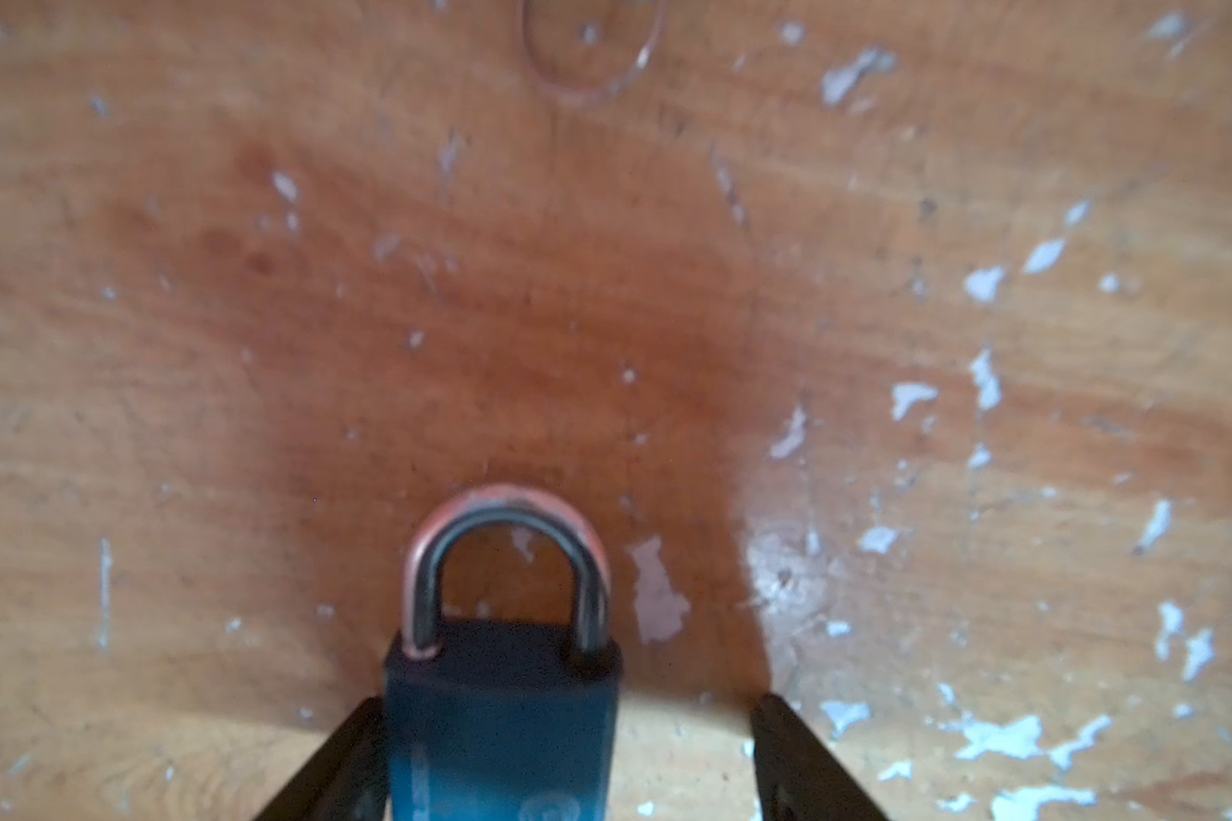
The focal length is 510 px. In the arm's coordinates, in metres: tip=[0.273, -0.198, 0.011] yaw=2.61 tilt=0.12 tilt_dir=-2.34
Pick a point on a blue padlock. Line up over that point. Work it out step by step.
Blue padlock: pixel (498, 742)
Where the gripper would land: (565, 726)
Offset right in the image ≈ -0.011 m
Offset up in the image ≈ 0.010 m (as if seen from straight overhead; perspective puts the point's pixel below the landing spot)
Image right, in the arm's axes = (cos(yaw), sin(yaw)) = (cos(2.61), sin(2.61)) = (-0.862, 0.507)
Image up, in the arm's axes = (-sin(yaw), cos(yaw)) = (-0.507, -0.862)
Move = offset right * image right + offset up * image up = -0.011 * (-0.862, 0.507) + 0.010 * (-0.507, -0.862) = (0.004, -0.014) m
Goal = tip + move = (0.273, -0.198) + (0.004, -0.014) = (0.277, -0.212) m
Distance to move = sqrt(0.004^2 + (-0.014)^2) = 0.015 m
Lined up before the move (within 0.02 m)? 0.015 < 0.02, so yes
